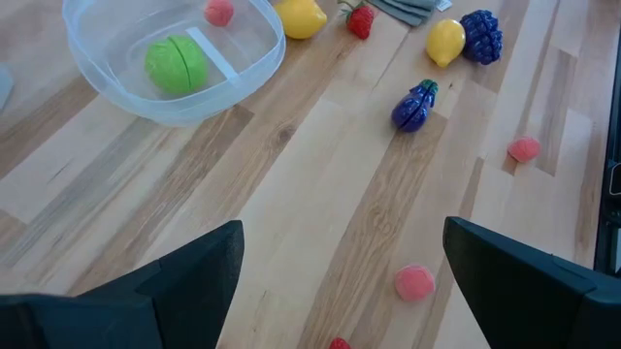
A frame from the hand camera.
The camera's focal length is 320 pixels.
[request] Which would the camera see as farther away: pixel 139,119 or pixel 565,66? Tell me briefly.
[reply] Pixel 565,66 lies farther out.
[request] Which would the camera see as farther away: pixel 548,157 or pixel 342,166? Tell me briefly.
[reply] Pixel 548,157 lies farther out.
[request] Which would the camera see as farther away: pixel 56,234 or pixel 55,36? Tell me briefly.
[reply] Pixel 55,36 lies farther out.
[request] Is the separation between pixel 211,83 and the camera under 20 cm? Reply YES or NO.
[reply] NO
[request] Report the point-to-point distance between pixel 342,166 and pixel 55,36. No need to be exact. Tell me briefly.
[reply] I get 32 cm.
